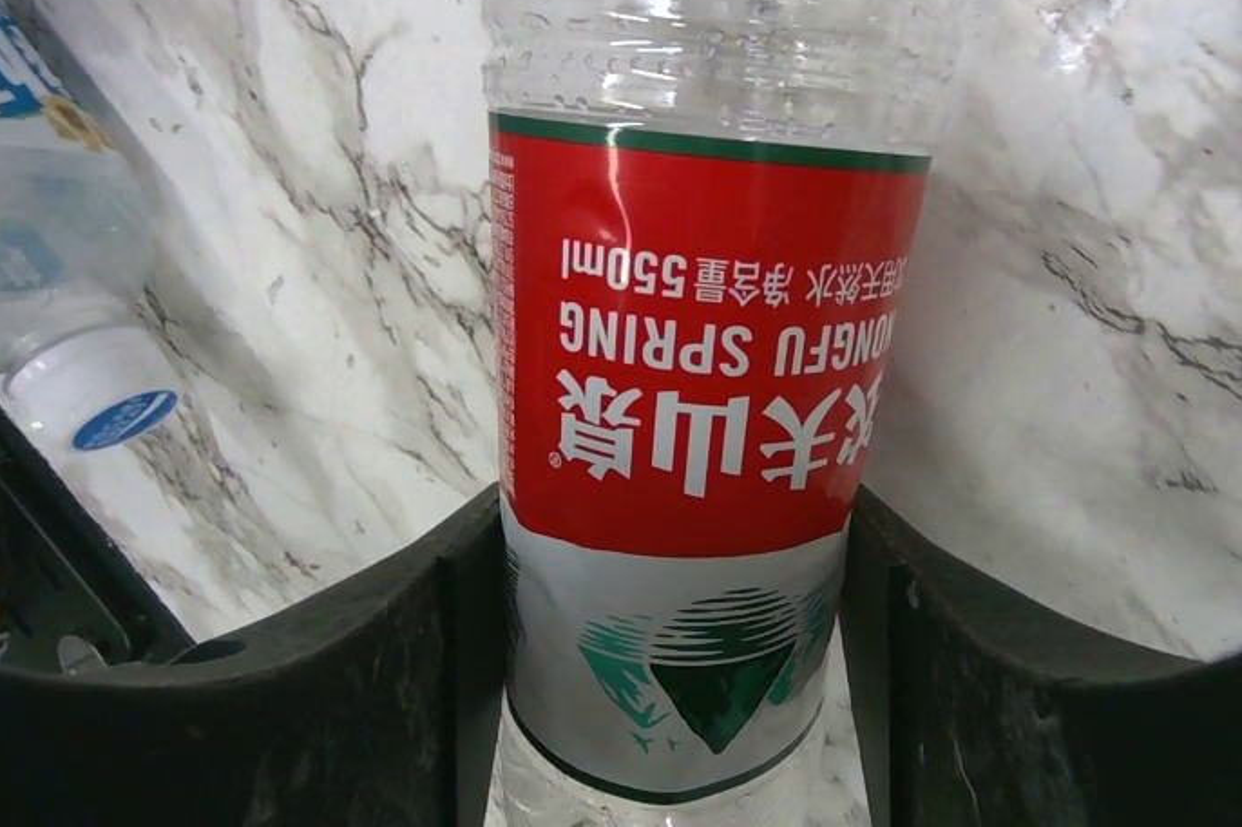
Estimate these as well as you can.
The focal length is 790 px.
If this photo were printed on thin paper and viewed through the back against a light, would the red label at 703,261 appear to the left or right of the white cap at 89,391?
left
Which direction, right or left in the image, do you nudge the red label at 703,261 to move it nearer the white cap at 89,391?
left
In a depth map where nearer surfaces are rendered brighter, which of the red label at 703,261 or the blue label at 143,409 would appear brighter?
the red label
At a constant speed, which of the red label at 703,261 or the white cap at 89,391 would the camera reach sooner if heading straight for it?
the red label
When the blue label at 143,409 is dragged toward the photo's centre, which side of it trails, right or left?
left
